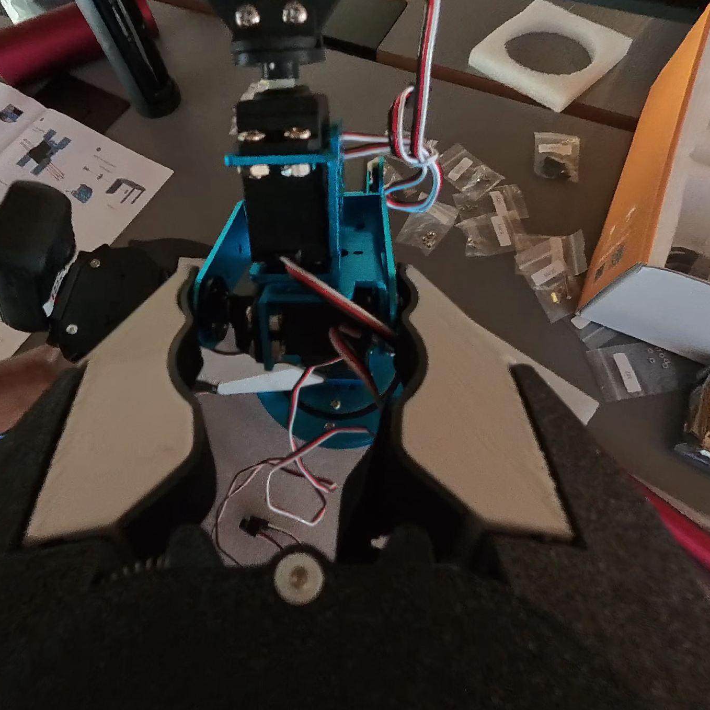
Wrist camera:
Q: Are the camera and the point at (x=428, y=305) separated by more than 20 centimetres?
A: no
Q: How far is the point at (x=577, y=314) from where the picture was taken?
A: 37.2 centimetres
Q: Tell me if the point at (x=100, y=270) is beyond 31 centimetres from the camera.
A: no
